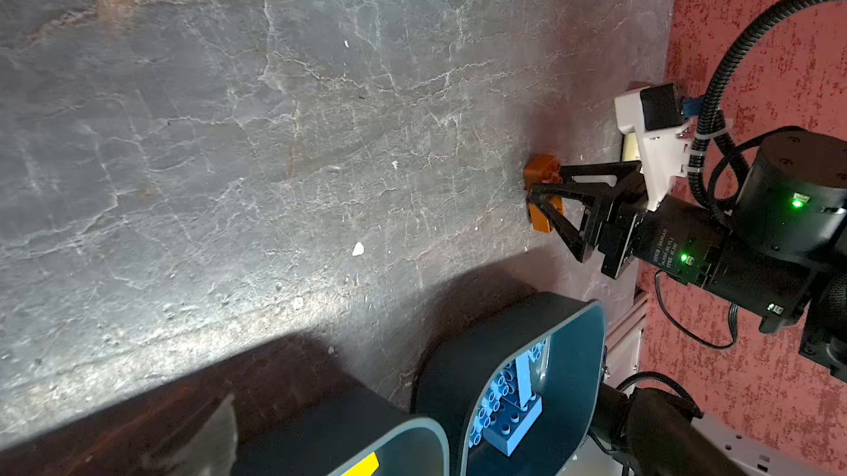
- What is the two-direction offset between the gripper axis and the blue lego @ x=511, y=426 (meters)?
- It's 0.081 m to the right and 0.290 m down.
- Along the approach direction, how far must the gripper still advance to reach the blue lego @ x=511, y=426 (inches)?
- 7.7 in forward.
